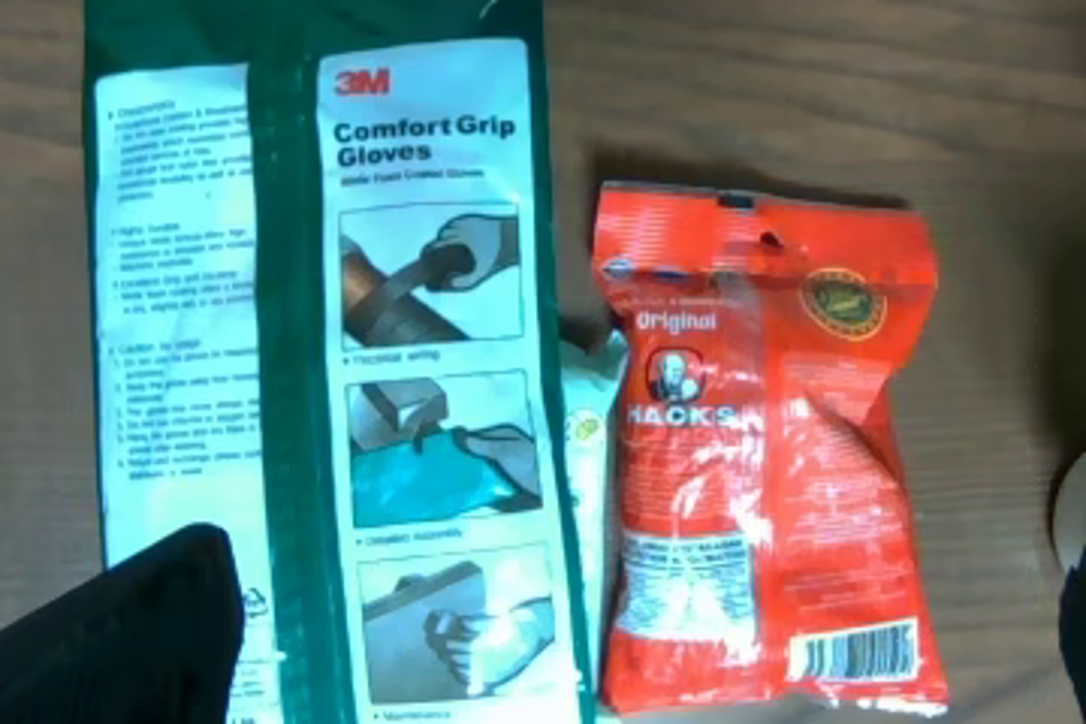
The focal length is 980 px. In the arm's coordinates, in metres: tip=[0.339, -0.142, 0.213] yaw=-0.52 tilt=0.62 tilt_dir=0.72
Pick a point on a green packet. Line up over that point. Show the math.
Green packet: at (315, 52)
Where the gripper would land: (494, 438)
Gap right in the picture ≈ -0.053 m
Gap up in the picture ≈ 0.109 m
Picture right, in the arm's axes = (cos(yaw), sin(yaw)) = (cos(-0.52), sin(-0.52)) = (0.868, -0.497)
Picture up, in the arm's axes = (-sin(yaw), cos(yaw)) = (0.497, 0.868)
Move = gap right × picture right + gap up × picture up = -0.053 × (0.868, -0.497) + 0.109 × (0.497, 0.868) = (0.008, 0.121) m
New position = tip + move = (0.339, -0.142) + (0.008, 0.121) = (0.347, -0.021) m
Distance to move = √(0.008² + 0.121²) = 0.121 m
Lined up before the move (within 0.02 m)? 0.121 ≥ 0.02, so no
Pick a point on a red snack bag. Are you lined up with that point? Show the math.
Red snack bag: at (770, 291)
Where the gripper would land: (494, 438)
Gap right in the picture ≈ 0.085 m
Gap up in the picture ≈ 0.043 m
Picture right, in the arm's axes = (cos(yaw), sin(yaw)) = (cos(-0.52), sin(-0.52)) = (0.868, -0.497)
Picture up, in the arm's axes = (-sin(yaw), cos(yaw)) = (0.497, 0.868)
Move = gap right × picture right + gap up × picture up = 0.085 × (0.868, -0.497) + 0.043 × (0.497, 0.868) = (0.095, -0.005) m
New position = tip + move = (0.339, -0.142) + (0.095, -0.005) = (0.434, -0.147) m
Distance to move = √(0.095² + (-0.005)²) = 0.095 m
Lined up (within 0.02 m)? 0.095 ≥ 0.02, so no
